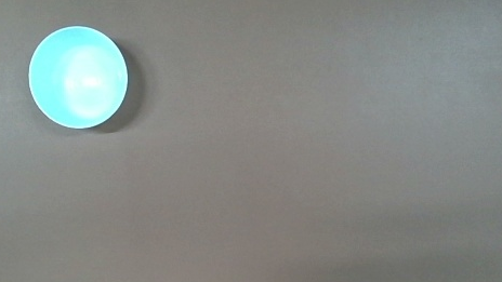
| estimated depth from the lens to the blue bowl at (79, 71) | 53.5 cm |
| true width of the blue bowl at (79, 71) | 11.6 cm |
